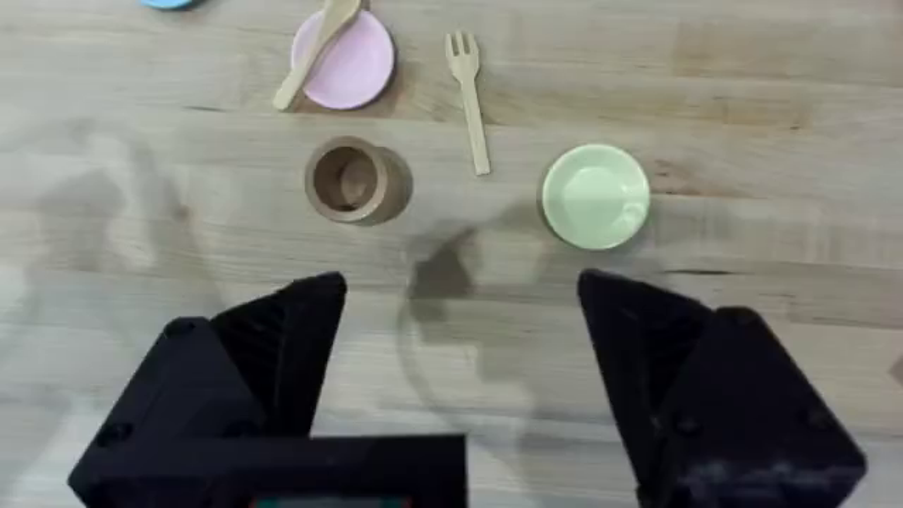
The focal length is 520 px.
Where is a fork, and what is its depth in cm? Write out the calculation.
Pixel: (462, 50)
Endpoints: (457, 32), (487, 152)
Size in pixels = sqrt((487 - 457)**2 + (152 - 32)**2) = 124 px
True size ~ 9.6 cm
Distance = focal length * true size / size in pixels = 520 * 9.6 / 124 = 40.3 cm
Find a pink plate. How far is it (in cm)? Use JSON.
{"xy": [353, 72], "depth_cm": 39.9}
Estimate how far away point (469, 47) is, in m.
0.40
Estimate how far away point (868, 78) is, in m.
0.39
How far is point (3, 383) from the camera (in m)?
0.41
